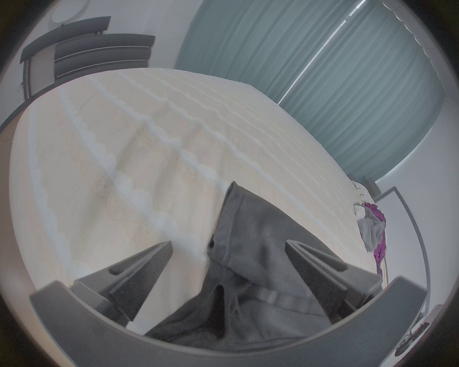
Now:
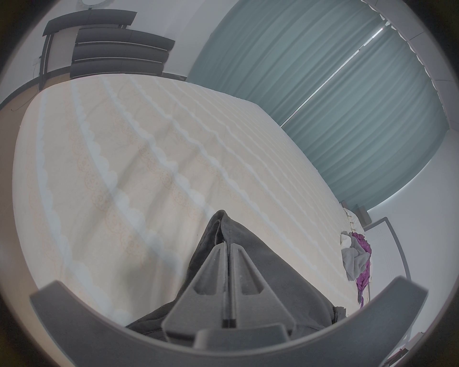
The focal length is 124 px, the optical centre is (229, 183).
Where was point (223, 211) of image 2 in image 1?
[235, 183]
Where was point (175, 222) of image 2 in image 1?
[187, 200]
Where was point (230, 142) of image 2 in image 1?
[232, 117]
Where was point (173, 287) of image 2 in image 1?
[196, 276]
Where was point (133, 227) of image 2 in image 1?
[140, 210]
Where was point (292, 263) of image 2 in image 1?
[316, 234]
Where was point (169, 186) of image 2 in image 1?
[175, 162]
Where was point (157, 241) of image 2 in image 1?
[170, 223]
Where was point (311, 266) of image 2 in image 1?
[333, 236]
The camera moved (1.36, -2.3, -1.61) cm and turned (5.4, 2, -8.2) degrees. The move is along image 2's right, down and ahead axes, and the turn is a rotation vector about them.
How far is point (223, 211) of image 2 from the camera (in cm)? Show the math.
Same point in image 1: (235, 183)
Lens distortion: small
Without the rotation = (235, 183) rotated by (-5.4, -2, 8.2) degrees = (230, 195)
Shift in y = 195 − 211 = -16 px
Pixels from centre = 195 − 183 = 12 px
Depth = (focal length × move down − pixels from centre × move ahead) ÷ shift = (124 × (-2.3) − 12 × (-1.61)) ÷ (-16) = (-285.2 − (-19.32)) ÷ (-16) = -265.88 ÷ (-16) = 16.6 cm
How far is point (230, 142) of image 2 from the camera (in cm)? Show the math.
Same point in image 1: (232, 117)
Lens distortion: too large to triangulate
Depth ≈ 30.2 cm
